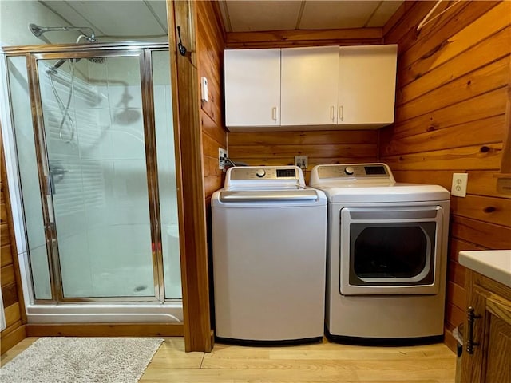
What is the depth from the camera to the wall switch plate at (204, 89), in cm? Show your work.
Opposite edges: (204, 76), (205, 102)
True size parallel to the image plane ~ 14.7 cm
Size in pixels = sqrt((205 - 204)**2 + (102 - 76)**2) = 26 px
Focal length ~ 230 px
Distance from the camera = focal length * true size / size in pixels = 230 * 14.7 / 26 = 130.0 cm
